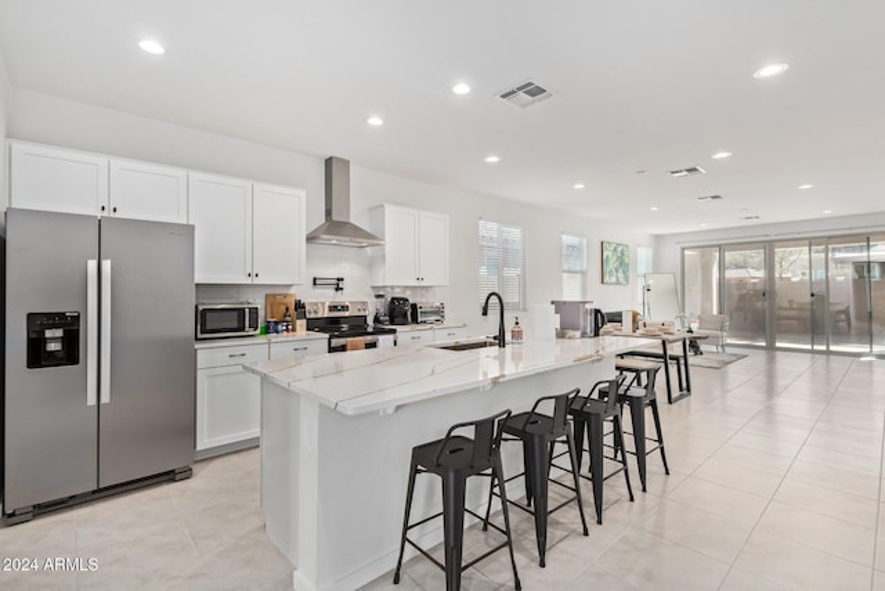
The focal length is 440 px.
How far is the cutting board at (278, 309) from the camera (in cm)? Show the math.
Edges: (264, 307), (295, 307)
True size ≈ 29.7 cm
Size in pixels = 295 - 264 = 31 px
Depth = focal length * true size / size in pixels = 440 * 29.7 / 31 = 421.5 cm
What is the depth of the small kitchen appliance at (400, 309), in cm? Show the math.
Edges: (398, 296), (398, 325)
True size ≈ 33.6 cm
Size in pixels = 325 - 296 = 29 px
Depth = focal length * true size / size in pixels = 440 * 33.6 / 29 = 509.8 cm
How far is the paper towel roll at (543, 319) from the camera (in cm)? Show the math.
Edges: (543, 303), (543, 341)
True size ≈ 28.6 cm
Size in pixels = 341 - 303 = 38 px
Depth = focal length * true size / size in pixels = 440 * 28.6 / 38 = 331.2 cm
